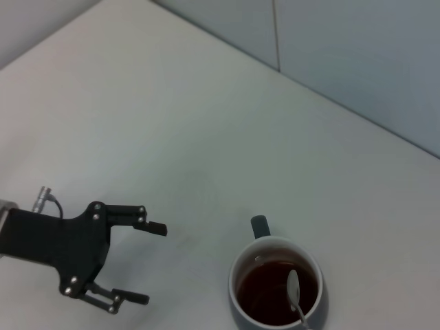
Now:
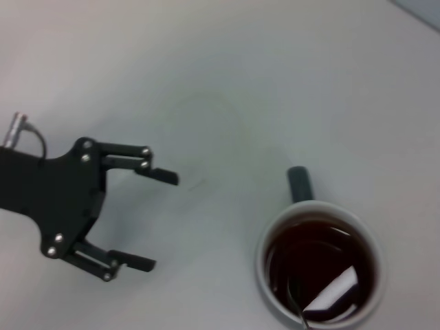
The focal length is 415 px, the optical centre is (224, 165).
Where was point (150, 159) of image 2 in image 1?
[145, 216]
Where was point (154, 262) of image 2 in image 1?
[148, 297]
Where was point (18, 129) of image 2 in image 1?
[43, 199]
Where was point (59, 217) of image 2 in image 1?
[74, 263]
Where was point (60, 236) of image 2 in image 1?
[75, 278]
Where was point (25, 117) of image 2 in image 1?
[49, 190]
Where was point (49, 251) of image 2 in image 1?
[66, 291]
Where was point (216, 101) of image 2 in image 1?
[196, 175]
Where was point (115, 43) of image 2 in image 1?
[114, 136]
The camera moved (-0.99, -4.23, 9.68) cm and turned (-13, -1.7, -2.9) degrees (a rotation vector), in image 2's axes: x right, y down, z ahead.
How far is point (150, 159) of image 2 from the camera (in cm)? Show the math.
Match in image 1: (145, 216)
Lens distortion: small
With the camera's turn undone = (145, 216) rotated by (13, 1.7, 2.9) degrees = (158, 118)
Disparity in y = 118 - 159 = -41 px
Pixels from centre = 118 - 165 = -47 px
Depth = (focal length * move down - pixels from centre * move ahead) / disparity = (415 * (-4.23) - (-47) * 9.68) / (-41) = (-1755.45 - (-454.96)) / (-41) = -1300.49 / (-41) = 31.7 cm
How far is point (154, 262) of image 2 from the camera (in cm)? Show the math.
Match in image 1: (148, 297)
Lens distortion: small
With the camera's turn undone = (148, 297) rotated by (13, 1.7, 2.9) degrees = (160, 195)
Disparity in y = 195 - 262 = -67 px
Pixels from centre = 195 - 165 = 30 px
Depth = (focal length * move down - pixels from centre * move ahead) / disparity = (415 * (-4.23) - 30 * 9.68) / (-67) = (-1755.45 - 290.4) / (-67) = -2045.85 / (-67) = 30.5 cm
